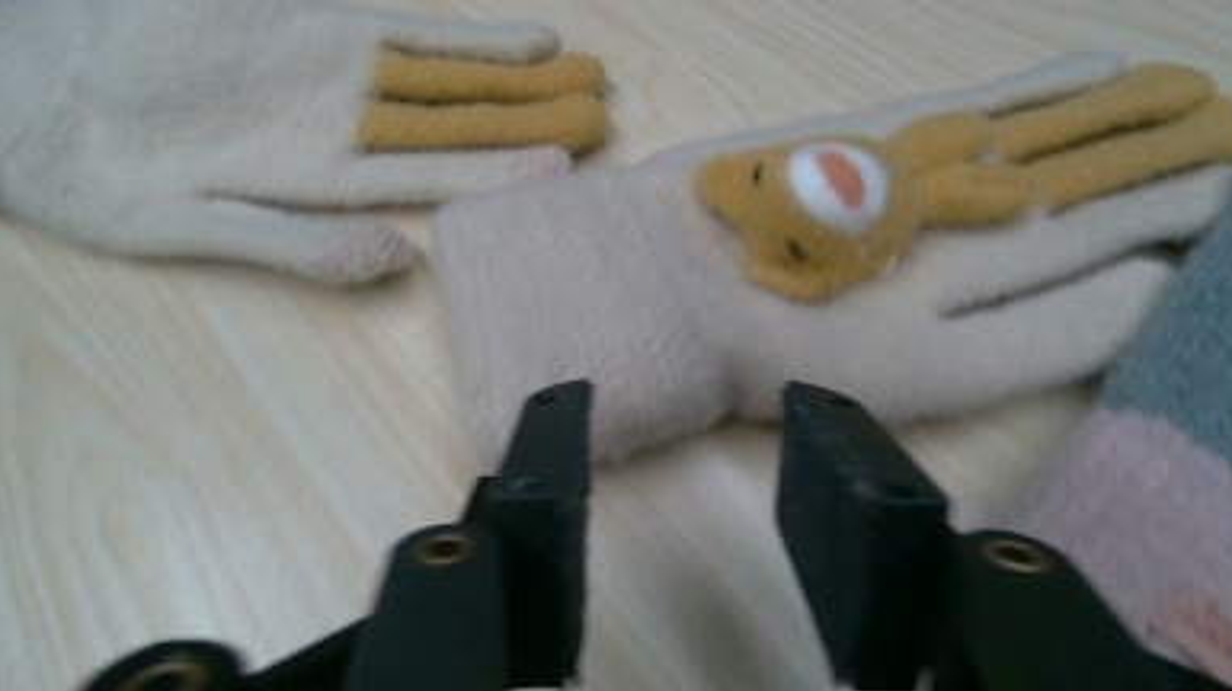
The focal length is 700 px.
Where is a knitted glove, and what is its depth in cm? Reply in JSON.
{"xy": [587, 263], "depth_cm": 15.1}
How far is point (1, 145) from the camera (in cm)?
18.7
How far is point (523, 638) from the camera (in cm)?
7.6
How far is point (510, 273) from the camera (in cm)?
15.2
